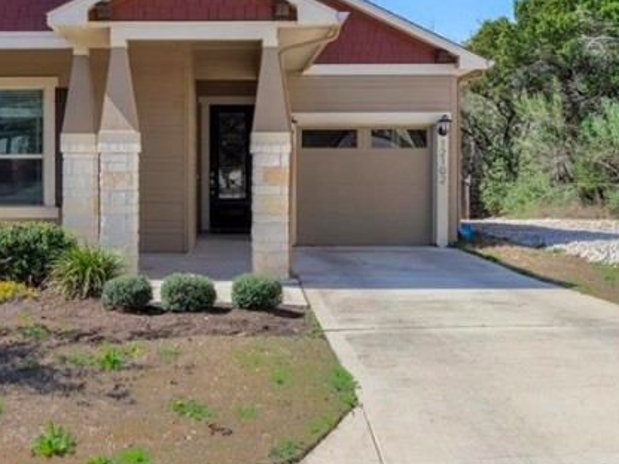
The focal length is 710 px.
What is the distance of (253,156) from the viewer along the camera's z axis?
8.75 metres

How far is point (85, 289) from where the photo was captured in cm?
784

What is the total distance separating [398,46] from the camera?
13396 mm

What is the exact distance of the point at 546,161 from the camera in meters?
23.8

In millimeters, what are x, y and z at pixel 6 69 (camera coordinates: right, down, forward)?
(-4733, -2543, 10453)

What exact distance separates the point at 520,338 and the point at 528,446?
2465 millimetres

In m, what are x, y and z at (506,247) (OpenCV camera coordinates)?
(3.53, 0.24, 13.79)

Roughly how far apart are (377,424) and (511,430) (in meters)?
0.80

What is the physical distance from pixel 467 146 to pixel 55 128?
61.4ft

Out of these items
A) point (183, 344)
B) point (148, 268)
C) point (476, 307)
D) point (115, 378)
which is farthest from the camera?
point (148, 268)

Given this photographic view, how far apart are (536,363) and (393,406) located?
1635 millimetres

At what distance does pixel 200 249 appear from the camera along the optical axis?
12202mm

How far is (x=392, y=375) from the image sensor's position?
569 cm

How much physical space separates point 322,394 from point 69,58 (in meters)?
7.70

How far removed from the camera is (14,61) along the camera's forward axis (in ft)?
34.3

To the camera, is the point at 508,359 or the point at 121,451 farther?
the point at 508,359

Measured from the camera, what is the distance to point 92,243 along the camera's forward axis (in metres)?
9.03

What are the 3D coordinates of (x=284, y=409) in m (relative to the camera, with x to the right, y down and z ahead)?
(-0.18, 1.14, 4.78)

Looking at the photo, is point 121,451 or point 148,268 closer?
point 121,451

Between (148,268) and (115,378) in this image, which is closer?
(115,378)

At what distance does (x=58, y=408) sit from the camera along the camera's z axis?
4.61 m

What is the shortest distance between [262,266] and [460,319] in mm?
2505

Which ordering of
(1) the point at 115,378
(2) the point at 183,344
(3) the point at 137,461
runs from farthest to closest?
(2) the point at 183,344, (1) the point at 115,378, (3) the point at 137,461
